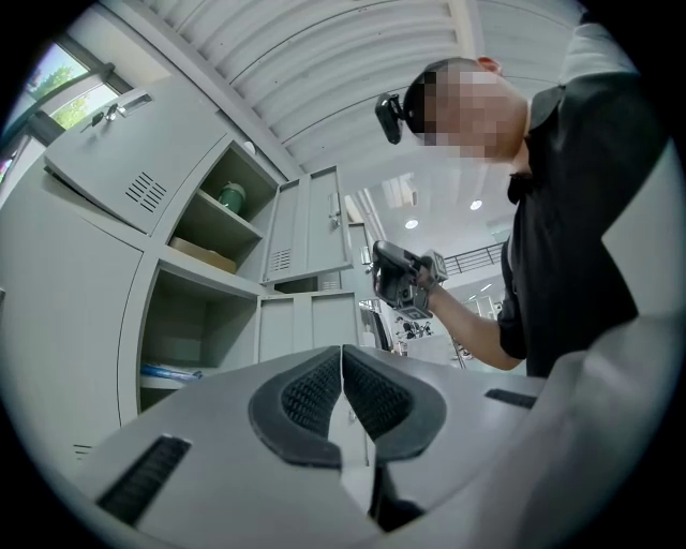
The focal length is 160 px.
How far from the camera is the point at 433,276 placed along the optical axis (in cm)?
31.2

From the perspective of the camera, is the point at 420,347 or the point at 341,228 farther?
the point at 420,347

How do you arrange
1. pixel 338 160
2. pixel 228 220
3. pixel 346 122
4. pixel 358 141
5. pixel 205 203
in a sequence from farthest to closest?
pixel 338 160 > pixel 358 141 > pixel 346 122 > pixel 228 220 > pixel 205 203

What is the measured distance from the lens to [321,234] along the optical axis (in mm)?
422

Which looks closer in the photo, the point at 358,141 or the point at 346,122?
the point at 346,122

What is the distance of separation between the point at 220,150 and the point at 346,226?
0.438 m

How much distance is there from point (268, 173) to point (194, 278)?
475mm

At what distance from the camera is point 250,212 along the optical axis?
0.642 m

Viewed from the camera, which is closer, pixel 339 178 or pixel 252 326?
pixel 252 326

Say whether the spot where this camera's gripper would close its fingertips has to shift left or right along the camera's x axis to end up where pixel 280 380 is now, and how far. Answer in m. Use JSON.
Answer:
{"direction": "left", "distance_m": 0.037}

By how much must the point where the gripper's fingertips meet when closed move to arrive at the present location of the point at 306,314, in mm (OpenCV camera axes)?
(-92, 48, 257)

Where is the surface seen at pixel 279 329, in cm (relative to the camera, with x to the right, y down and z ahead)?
(-15.0, 14.1, 36.2)

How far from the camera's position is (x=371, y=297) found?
681mm

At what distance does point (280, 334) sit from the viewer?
357 mm

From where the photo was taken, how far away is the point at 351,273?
2.386 ft

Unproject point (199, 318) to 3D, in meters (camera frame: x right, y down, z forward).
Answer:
(-0.579, 0.195, 0.521)

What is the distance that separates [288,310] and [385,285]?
23.5cm

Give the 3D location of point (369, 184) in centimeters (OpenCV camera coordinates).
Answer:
(28.5, -90.1, 155.5)

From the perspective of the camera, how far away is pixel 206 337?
0.490 metres

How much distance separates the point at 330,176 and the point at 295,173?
1.231 m

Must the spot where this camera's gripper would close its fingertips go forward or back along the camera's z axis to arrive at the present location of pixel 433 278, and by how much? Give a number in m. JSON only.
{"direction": "forward", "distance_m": 0.202}

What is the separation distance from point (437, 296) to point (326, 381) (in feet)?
1.058

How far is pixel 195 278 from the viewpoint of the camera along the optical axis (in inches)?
10.31

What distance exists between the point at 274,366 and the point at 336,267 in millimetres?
292

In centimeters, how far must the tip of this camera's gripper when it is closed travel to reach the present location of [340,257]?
27.7

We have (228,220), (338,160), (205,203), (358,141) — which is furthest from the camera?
(338,160)

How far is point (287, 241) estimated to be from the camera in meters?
0.452
